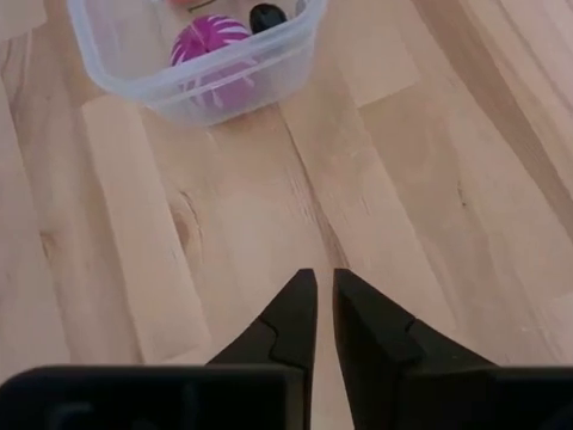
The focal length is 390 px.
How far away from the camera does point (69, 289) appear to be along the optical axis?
0.848 ft

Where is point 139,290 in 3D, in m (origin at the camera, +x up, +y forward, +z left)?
(-0.049, 0.252, 0.095)

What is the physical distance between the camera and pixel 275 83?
0.236m

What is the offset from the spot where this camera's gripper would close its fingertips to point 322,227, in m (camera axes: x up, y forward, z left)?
(0.012, 0.136, -0.010)

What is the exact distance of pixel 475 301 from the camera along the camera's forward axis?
224mm

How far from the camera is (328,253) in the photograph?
0.241m

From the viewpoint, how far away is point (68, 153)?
0.913ft

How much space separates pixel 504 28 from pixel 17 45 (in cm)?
35.6

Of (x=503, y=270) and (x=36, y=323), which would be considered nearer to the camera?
(x=503, y=270)

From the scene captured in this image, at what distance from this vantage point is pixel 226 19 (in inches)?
9.21

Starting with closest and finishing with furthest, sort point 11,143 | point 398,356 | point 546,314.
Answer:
point 398,356
point 546,314
point 11,143

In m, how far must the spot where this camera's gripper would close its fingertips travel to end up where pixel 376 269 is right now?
0.134

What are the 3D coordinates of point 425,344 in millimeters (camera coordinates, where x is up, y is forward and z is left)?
(-22, 65, -24)

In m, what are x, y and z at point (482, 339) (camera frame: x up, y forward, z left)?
(-0.072, 0.220, -0.113)

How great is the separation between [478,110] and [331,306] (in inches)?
6.14

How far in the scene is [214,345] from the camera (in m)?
0.239

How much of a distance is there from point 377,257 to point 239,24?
0.165 m

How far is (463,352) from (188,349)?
209mm

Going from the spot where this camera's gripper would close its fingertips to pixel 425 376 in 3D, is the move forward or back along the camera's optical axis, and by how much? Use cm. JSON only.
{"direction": "back", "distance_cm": 5.5}

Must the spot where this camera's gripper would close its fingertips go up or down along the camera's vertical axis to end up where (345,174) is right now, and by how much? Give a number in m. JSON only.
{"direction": "up", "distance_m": 0.045}

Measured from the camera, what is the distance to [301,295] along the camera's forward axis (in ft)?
0.286

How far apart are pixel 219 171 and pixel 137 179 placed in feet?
0.188

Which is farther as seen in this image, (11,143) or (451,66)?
(11,143)

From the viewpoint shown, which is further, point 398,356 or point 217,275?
point 217,275

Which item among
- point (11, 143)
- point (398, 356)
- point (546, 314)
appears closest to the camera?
point (398, 356)

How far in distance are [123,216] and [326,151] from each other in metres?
0.143

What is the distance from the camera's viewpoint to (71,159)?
0.277 m
